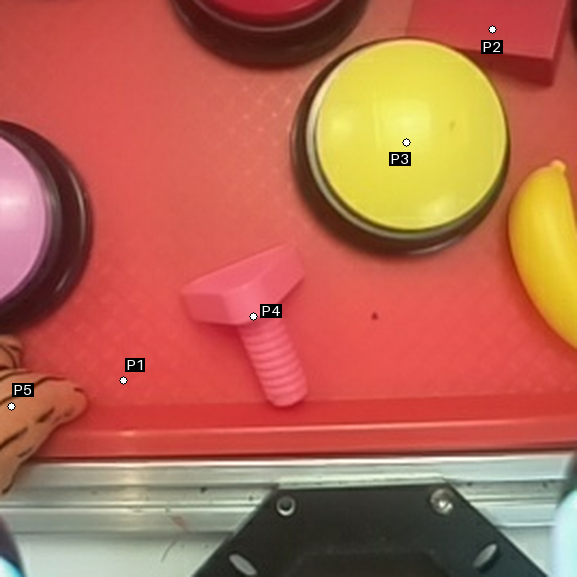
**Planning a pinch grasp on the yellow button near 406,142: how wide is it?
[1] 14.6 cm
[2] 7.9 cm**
[2]

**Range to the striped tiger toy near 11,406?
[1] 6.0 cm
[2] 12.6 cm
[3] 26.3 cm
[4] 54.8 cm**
[3]

